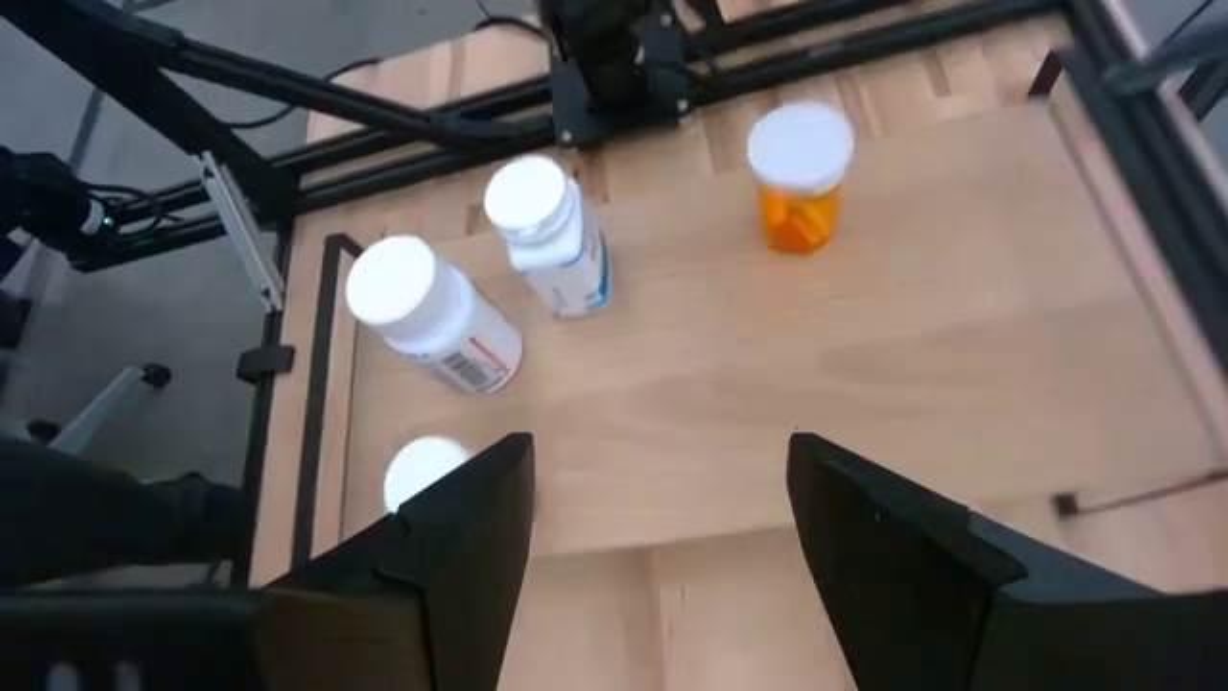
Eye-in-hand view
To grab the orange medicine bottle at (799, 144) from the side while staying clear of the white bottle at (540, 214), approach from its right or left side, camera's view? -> right
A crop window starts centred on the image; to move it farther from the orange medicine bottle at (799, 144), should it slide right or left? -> left
